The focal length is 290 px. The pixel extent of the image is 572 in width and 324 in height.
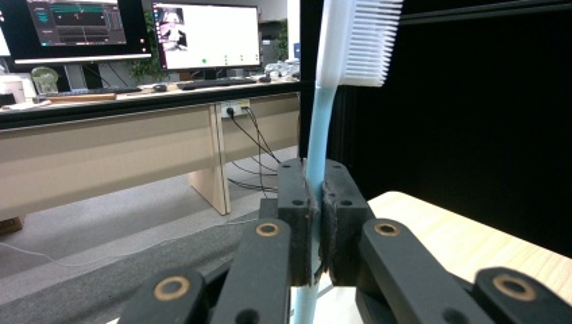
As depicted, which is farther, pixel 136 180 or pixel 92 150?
pixel 136 180

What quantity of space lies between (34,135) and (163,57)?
73.6 centimetres

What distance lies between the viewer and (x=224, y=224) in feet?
5.472

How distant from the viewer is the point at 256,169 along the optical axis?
2347 millimetres

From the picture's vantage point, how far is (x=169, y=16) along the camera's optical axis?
153.5cm

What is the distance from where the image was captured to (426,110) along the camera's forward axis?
112.6 centimetres

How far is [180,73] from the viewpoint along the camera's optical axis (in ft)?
5.988

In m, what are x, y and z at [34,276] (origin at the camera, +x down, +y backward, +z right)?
(0.512, -1.309, -1.133)

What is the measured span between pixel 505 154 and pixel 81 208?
223.8cm

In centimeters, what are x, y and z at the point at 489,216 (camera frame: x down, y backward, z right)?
(19.1, -102.5, 71.6)

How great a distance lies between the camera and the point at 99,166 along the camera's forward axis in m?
1.275

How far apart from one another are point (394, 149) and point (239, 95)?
0.711 meters

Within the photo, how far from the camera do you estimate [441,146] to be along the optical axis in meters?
1.109

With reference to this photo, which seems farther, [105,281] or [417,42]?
[105,281]

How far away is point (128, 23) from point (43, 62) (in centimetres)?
43.3

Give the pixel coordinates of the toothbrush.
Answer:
(324, 127)

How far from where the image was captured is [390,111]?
126.5cm

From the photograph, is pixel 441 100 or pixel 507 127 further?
pixel 441 100
